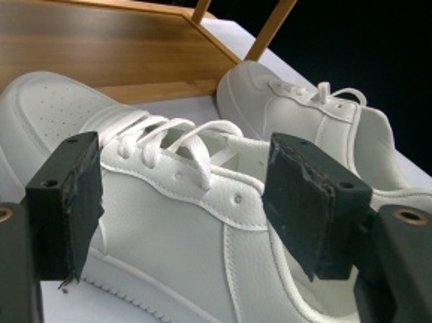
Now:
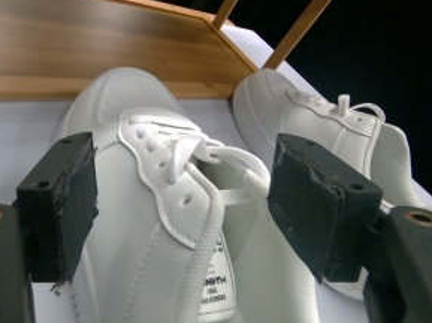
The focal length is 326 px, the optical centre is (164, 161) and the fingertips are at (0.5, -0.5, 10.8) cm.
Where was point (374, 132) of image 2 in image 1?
[355, 118]
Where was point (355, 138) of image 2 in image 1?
[336, 125]
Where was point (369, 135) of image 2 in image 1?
[351, 121]
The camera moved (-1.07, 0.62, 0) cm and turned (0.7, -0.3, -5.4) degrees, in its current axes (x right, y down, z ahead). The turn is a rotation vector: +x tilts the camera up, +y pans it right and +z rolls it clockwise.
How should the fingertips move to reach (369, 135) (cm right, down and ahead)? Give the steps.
Same point in image 1: (351, 121)
Lens distortion: small, but the shift is too small to rely on once the turn is undone
Depth by eye: about 26.3 cm
Right of the camera: about 16.7 cm
Down from the camera: about -2.2 cm
From the fingertips = (right, down, depth) - fingertips = (16.7, -2.2, 26.3) - (0.5, -0.5, 10.8) = (16.2, -1.7, 15.5) cm
Between the fingers? no
